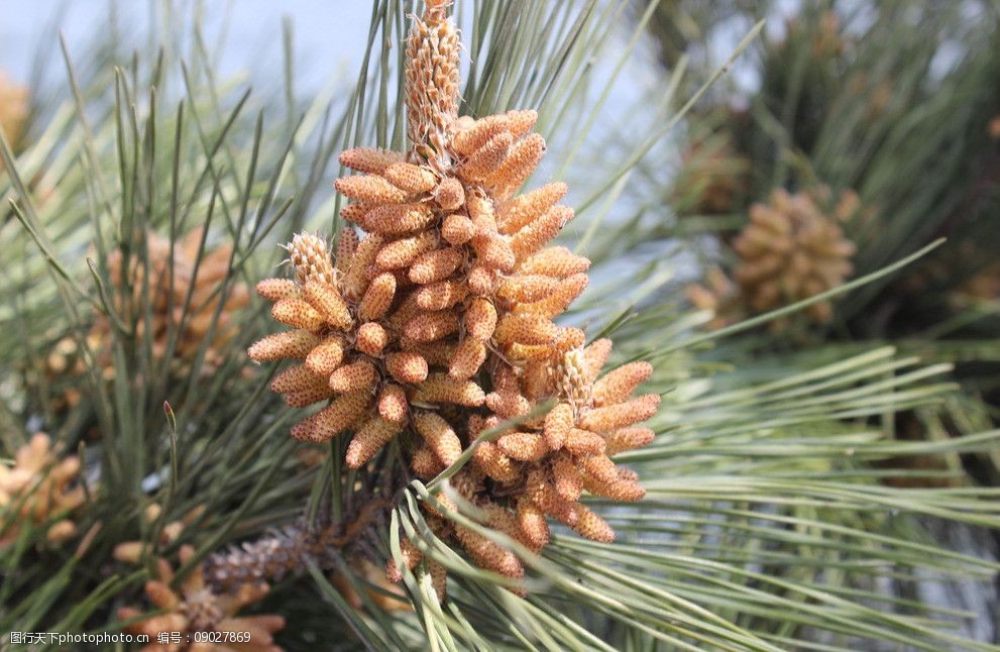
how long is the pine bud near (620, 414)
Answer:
1.7 centimeters.
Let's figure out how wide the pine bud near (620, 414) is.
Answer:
0.5 centimeters.
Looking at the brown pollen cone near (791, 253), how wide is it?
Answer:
4.9 centimeters.
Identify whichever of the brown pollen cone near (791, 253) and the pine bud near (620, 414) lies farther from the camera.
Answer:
The brown pollen cone.
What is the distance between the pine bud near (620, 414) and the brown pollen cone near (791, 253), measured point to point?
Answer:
22.4 centimeters.
